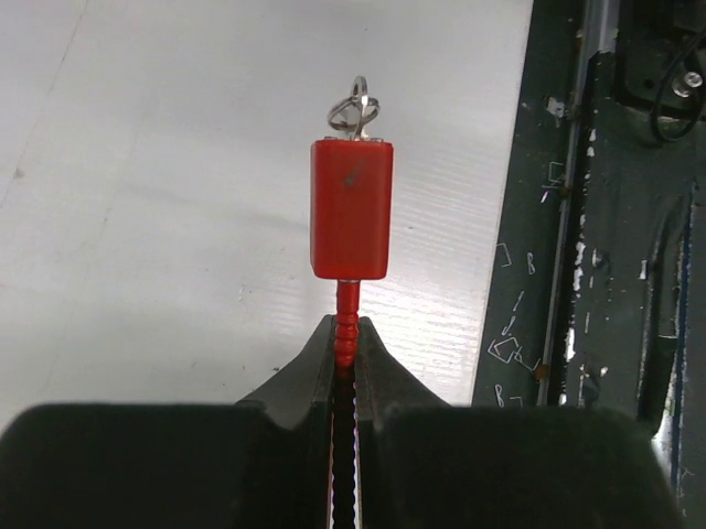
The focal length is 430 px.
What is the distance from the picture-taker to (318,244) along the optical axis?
0.094 metres

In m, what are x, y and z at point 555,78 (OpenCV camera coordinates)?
(0.126, -0.121, 0.267)

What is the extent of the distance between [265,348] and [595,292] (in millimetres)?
171

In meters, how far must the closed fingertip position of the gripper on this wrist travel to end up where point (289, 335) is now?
0.061

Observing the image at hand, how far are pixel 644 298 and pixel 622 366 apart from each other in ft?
0.129

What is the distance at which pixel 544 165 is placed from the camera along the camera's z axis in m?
0.255

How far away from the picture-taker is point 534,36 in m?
0.271

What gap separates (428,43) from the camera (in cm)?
24.2

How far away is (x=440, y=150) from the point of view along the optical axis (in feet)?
0.754

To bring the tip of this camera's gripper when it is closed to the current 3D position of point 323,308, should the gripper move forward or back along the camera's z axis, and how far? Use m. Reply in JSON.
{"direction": "forward", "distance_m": 0.058}

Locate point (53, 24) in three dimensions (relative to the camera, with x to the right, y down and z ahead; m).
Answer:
(-0.156, -0.127, 0.219)

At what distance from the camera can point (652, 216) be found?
23.4 centimetres

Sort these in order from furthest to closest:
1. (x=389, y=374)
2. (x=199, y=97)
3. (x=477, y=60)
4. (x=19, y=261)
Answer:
(x=477, y=60), (x=199, y=97), (x=19, y=261), (x=389, y=374)

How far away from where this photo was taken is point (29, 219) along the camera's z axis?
0.199 meters

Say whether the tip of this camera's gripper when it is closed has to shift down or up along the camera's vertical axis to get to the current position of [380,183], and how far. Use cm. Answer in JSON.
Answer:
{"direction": "up", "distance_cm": 3.7}

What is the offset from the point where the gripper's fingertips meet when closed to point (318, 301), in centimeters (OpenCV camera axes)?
(-1.4, -0.4, 5.8)

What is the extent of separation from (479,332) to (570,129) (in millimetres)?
143

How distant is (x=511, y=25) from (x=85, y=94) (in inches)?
9.36

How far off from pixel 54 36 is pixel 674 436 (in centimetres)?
37.4

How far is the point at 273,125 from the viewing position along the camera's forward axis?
0.222m

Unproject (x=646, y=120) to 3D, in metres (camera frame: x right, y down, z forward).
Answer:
(0.169, -0.087, 0.245)

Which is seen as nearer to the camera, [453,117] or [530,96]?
[453,117]

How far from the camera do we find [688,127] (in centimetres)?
23.8

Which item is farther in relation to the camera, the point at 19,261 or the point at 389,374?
the point at 19,261

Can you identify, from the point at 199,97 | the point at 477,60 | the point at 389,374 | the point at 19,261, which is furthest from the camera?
the point at 477,60

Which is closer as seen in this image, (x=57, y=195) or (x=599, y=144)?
(x=57, y=195)

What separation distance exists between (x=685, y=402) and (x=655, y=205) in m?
0.105
